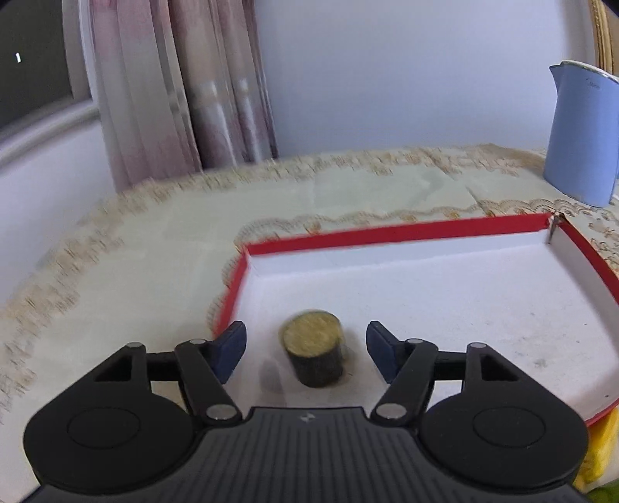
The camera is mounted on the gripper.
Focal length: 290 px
Query: how far away is point x=446, y=329 from the camera in this shot
[millimetres]
Result: 179 millimetres
Query: Say which is more distant from the camera: point x=419, y=348 or point x=330, y=439.
Result: Point x=419, y=348
Query: Point x=197, y=127 and point x=158, y=267: which is further from the camera?
Result: Point x=197, y=127
Query: Assess if point x=495, y=375 is at a larger distance from the camera than point x=446, y=124. Write 1 for yes and 0 for no.
Result: 0
Query: Judging from the image, how far is point x=330, y=439 from point x=197, y=127? [millimetres]
Result: 851 millimetres
Query: Please compute the straight-line distance between point x=158, y=267 and point x=446, y=329. [millimetres]
Result: 284 millimetres
